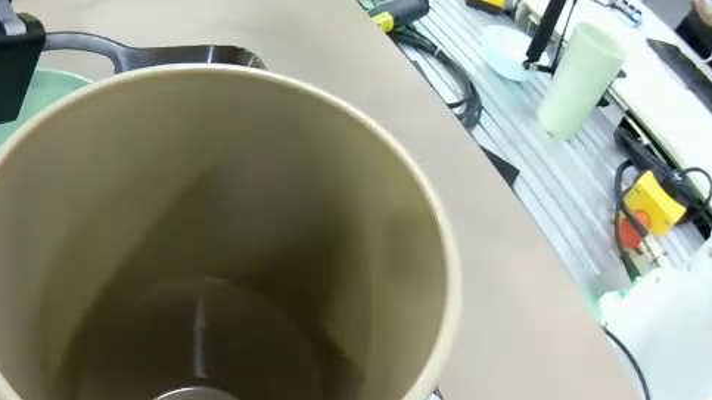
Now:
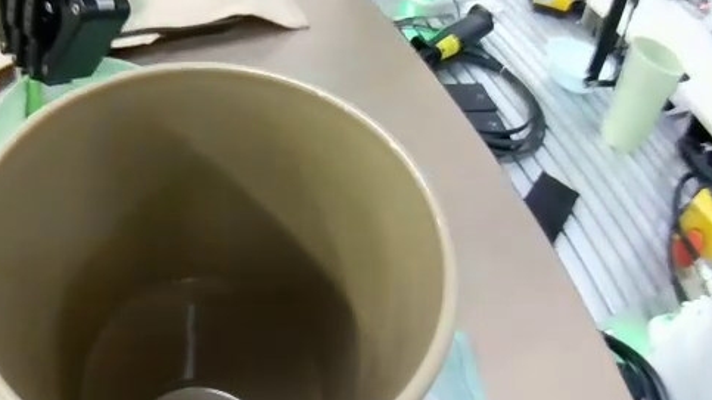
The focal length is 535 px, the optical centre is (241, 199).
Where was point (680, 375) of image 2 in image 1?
[640, 348]
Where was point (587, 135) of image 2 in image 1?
[523, 119]
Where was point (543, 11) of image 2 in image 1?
[476, 5]
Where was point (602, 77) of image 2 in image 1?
[541, 63]
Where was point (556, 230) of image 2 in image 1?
hidden
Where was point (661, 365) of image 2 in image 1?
[619, 338]
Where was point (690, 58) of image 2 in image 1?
[624, 59]
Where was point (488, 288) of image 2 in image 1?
[454, 226]
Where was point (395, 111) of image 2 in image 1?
[341, 51]
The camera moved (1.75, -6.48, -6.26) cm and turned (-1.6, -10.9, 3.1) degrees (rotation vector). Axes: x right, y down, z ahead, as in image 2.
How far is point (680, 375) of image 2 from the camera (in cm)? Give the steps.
Same point in image 1: (640, 348)
Lens distortion: too large to triangulate
Estimated depth ≈ 36.1 cm
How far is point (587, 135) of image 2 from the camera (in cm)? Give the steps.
Same point in image 1: (523, 119)
Lens distortion: too large to triangulate
Estimated depth ≈ 66.2 cm
